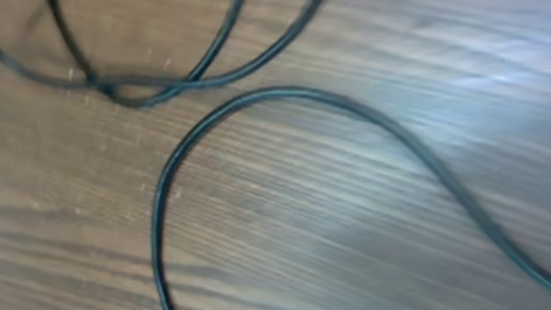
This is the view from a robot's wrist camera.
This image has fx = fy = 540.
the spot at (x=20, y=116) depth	31.5 cm.
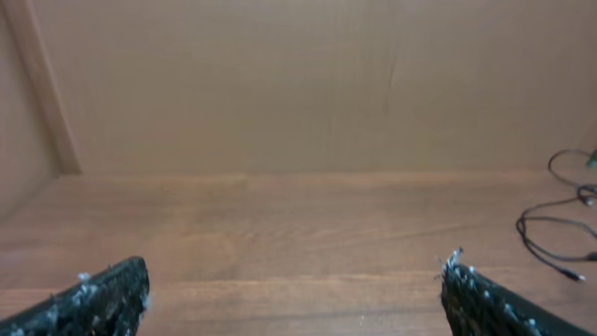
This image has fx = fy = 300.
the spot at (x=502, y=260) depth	57.7 cm.
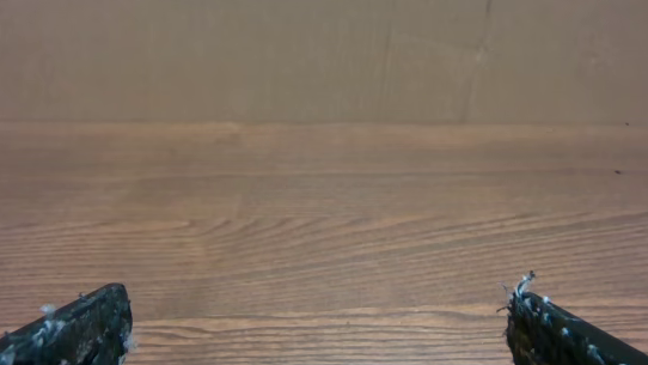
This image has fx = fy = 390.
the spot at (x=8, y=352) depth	6.2 cm.
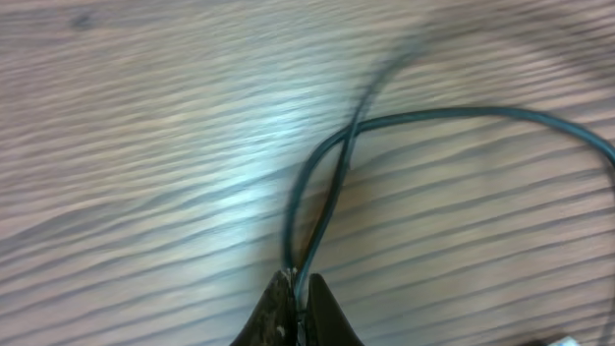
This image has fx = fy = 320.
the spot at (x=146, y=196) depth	14.7 cm.
